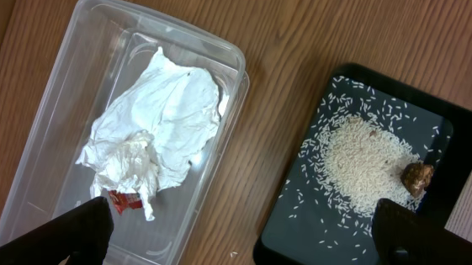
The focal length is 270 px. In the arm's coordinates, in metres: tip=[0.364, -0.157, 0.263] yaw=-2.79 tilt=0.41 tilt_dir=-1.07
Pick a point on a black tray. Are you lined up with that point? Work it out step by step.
Black tray: at (289, 245)
Where the gripper would land: (255, 134)
Offset right in the image ~ 0.046 m
Offset up in the image ~ -0.148 m
Image right, in the arm's axes = (cos(yaw), sin(yaw)) = (cos(-2.79), sin(-2.79)) = (-0.939, -0.344)
Image up, in the arm's axes = (-sin(yaw), cos(yaw)) = (0.344, -0.939)
Move = offset right * image right + offset up * image up = 0.046 * (-0.939, -0.344) + (-0.148) * (0.344, -0.939) = (-0.094, 0.123) m
New position = tip + move = (0.364, -0.157) + (-0.094, 0.123) = (0.270, -0.034) m
Distance to move = sqrt((-0.094)**2 + 0.123**2) = 0.155 m
Lined up (within 0.02 m)? 0.155 >= 0.02, so no
